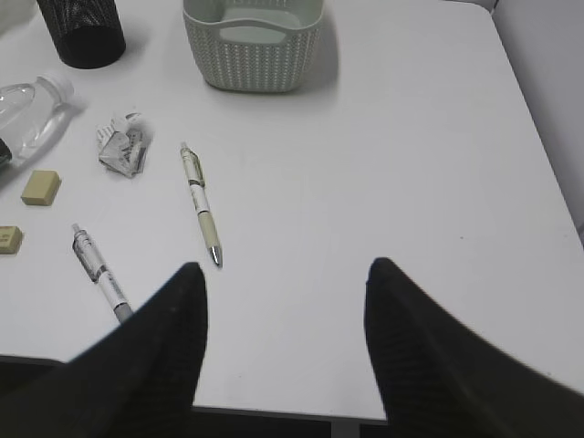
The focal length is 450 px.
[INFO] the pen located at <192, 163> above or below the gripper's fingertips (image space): above
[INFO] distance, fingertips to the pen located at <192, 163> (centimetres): 34
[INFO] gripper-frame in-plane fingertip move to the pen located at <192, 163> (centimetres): left by 9, then down by 7
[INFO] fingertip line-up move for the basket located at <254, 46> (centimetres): left by 3, then up by 3
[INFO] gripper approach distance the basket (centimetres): 37
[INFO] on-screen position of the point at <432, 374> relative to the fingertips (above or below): below
